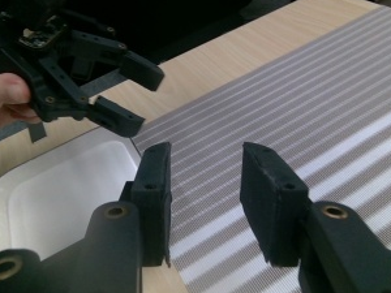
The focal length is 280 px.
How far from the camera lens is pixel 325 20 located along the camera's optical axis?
43.7cm

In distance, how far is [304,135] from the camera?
30.0 centimetres

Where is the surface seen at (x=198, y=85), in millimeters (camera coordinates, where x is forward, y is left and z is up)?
(379, -4, 82)

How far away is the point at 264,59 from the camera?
0.396 meters

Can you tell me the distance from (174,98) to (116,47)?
13.1 cm

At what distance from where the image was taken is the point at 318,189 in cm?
25.9

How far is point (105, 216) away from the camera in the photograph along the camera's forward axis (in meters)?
0.067

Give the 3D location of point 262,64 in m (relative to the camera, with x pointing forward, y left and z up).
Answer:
(0.389, -0.091, 0.111)

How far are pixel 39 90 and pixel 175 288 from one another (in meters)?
0.184

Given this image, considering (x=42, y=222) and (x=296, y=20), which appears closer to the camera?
(x=42, y=222)

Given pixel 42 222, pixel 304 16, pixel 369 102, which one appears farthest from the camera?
pixel 304 16

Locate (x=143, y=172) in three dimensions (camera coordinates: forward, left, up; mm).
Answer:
(83, 15, -8)

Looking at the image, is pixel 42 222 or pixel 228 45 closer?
pixel 42 222

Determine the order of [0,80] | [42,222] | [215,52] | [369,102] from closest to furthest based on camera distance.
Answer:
[0,80] → [42,222] → [369,102] → [215,52]

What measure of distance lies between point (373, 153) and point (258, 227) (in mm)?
241

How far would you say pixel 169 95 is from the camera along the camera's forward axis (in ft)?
1.230

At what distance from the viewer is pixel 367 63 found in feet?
1.178

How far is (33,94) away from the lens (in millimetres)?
206

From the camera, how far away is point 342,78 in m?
0.347

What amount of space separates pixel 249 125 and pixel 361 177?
119mm

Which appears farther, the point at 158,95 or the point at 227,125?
the point at 158,95

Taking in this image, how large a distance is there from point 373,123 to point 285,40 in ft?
0.601

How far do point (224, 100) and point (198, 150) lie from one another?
0.082 meters
